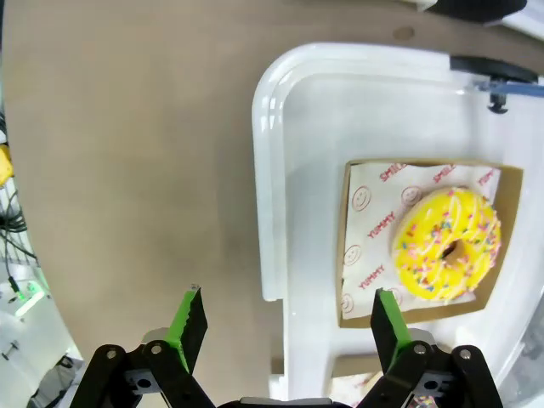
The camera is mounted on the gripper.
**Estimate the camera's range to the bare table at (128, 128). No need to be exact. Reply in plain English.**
21 centimetres.

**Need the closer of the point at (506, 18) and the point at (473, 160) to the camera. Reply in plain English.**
The point at (506, 18) is closer.

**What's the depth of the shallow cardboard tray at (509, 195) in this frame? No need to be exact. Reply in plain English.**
Depth: 19 centimetres.

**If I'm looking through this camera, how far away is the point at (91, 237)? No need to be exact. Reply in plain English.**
It's roughly 25 centimetres from the lens.

